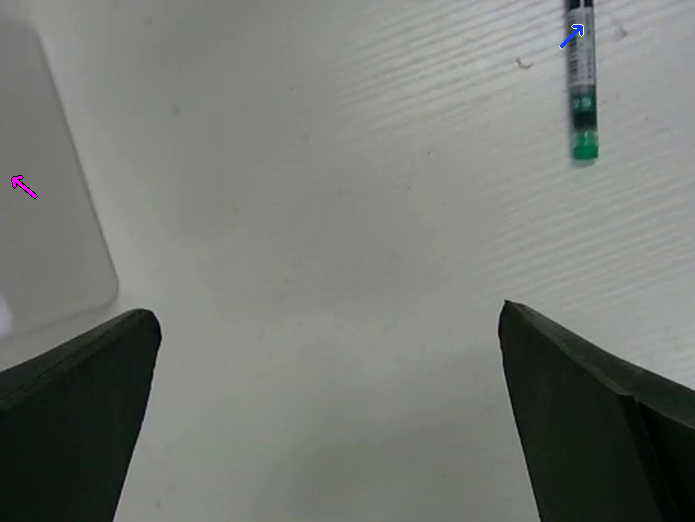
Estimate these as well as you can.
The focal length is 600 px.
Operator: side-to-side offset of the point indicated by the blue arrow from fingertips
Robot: Right 9.8 cm.
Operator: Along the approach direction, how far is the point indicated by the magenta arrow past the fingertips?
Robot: 9.1 cm.
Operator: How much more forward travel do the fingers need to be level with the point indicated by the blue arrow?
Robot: 13.3 cm.
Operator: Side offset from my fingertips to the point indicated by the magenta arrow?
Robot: Left 12.8 cm.
